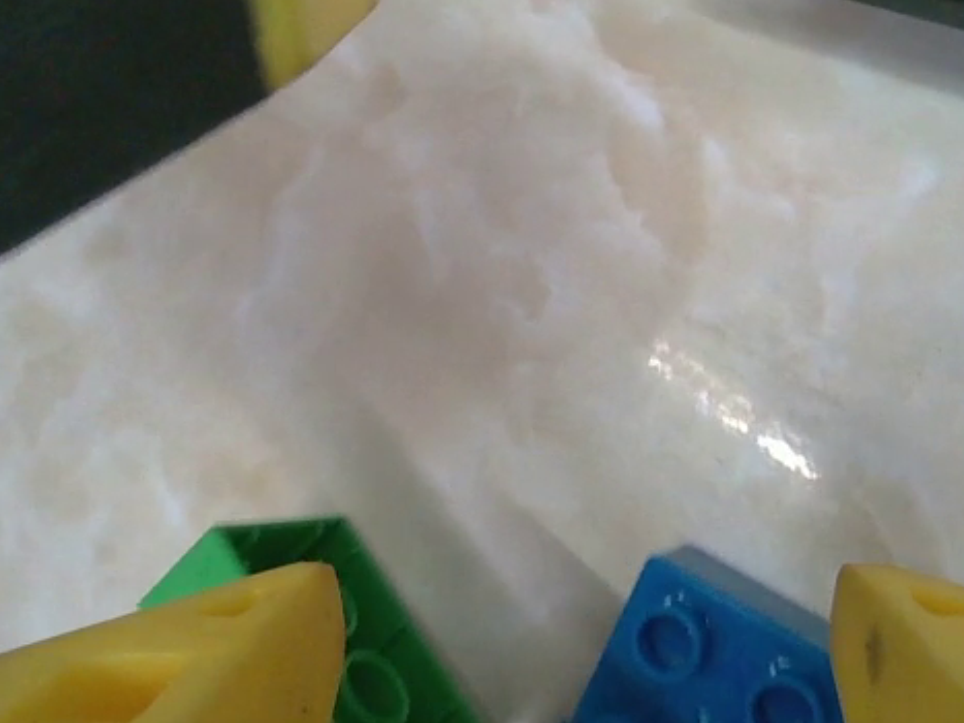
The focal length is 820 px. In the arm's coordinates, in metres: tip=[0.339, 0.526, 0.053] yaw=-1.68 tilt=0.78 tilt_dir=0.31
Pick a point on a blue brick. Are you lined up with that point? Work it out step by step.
Blue brick: at (713, 690)
Spot straight below the gripper: (638, 589)
Error right in the image ≈ 0.010 m
Error up in the image ≈ -0.012 m
Image right, in the arm's axes = (cos(yaw), sin(yaw)) = (cos(-1.68), sin(-1.68)) = (-0.109, -0.994)
Image up, in the arm's axes = (-sin(yaw), cos(yaw)) = (0.994, -0.109)
Move = error right × image right + error up × image up = 0.010 × (-0.109, -0.994) + (-0.012) × (0.994, -0.109) = (-0.013, -0.009) m
New position = tip + move = (0.339, 0.526) + (-0.013, -0.009) = (0.326, 0.517) m
Length of the move = √((-0.013)² + (-0.009)²) = 0.016 m
Lined up (within 0.02 m)? 0.016 < 0.02, so yes
